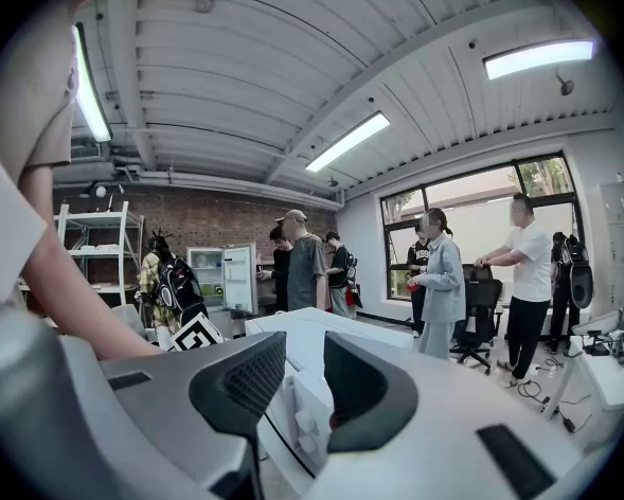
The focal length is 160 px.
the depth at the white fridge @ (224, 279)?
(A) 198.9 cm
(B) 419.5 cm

A

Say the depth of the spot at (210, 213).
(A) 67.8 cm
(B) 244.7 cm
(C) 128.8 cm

B

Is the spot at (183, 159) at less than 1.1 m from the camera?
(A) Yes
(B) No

B

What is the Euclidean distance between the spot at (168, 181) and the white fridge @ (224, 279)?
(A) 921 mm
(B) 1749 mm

B

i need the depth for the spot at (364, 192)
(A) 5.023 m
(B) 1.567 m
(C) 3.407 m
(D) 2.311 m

C

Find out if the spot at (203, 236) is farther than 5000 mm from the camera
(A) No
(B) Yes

A

